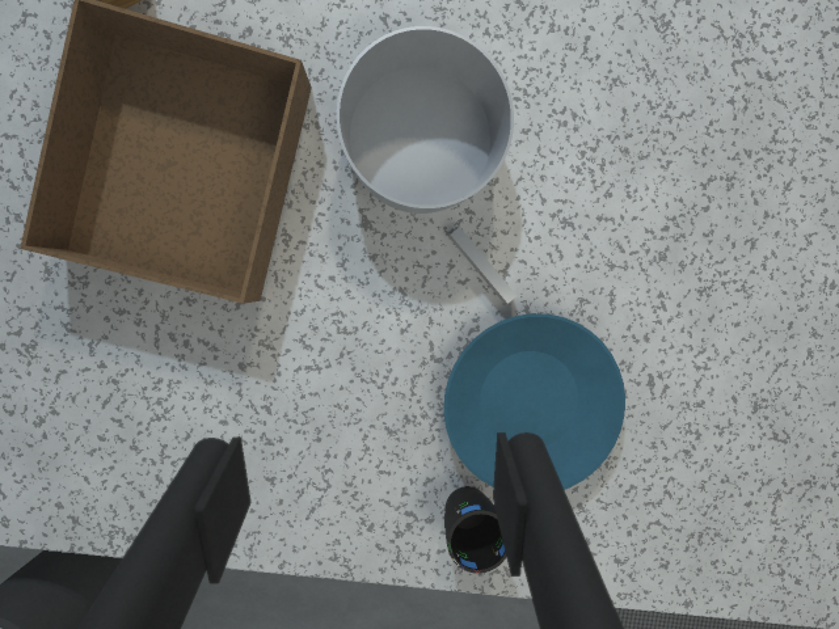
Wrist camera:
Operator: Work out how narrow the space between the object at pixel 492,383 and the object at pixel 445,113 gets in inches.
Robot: around 4.1 in
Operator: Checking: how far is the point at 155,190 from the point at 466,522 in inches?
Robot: around 15.6 in
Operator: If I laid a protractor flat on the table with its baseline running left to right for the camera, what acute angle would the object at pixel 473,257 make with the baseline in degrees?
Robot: around 49°
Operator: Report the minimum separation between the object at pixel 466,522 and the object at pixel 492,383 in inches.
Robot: around 0.4 in
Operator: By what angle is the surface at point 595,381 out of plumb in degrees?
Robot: around 59°
